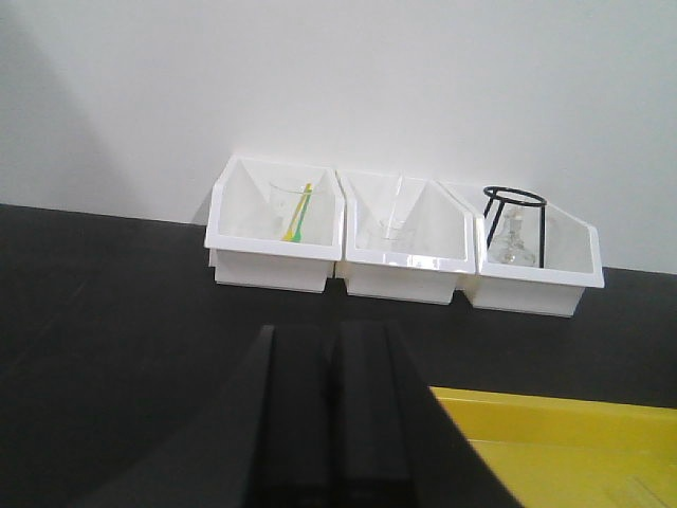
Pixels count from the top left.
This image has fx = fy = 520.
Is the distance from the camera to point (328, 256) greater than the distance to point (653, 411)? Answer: Yes
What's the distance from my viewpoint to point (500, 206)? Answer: Roughly 68.1 centimetres
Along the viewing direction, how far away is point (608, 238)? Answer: Roughly 87.2 centimetres
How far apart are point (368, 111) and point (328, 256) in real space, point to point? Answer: Roughly 28.4 centimetres
